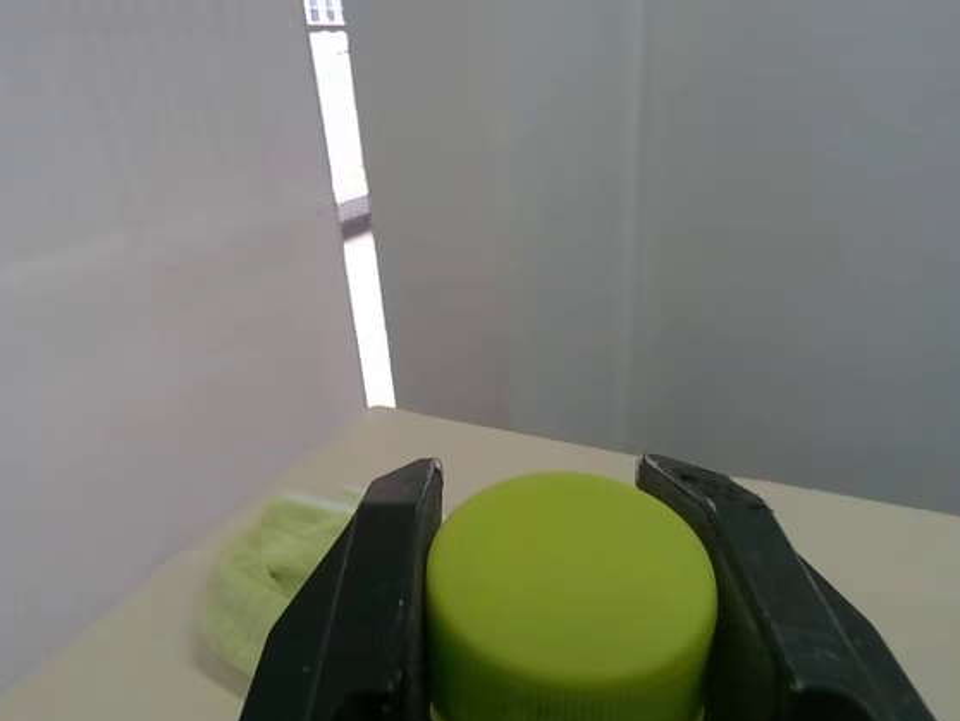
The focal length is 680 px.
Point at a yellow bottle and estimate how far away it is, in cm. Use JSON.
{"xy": [572, 585], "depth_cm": 6.8}
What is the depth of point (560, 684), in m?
0.060
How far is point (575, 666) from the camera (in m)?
0.061
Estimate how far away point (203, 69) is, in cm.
55.7
